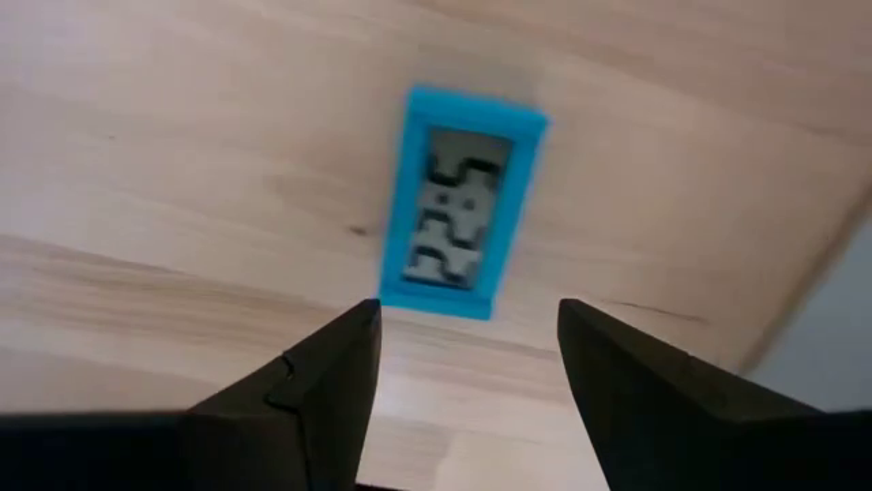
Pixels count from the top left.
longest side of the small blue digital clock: 6 centimeters
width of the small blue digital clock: 4 centimeters
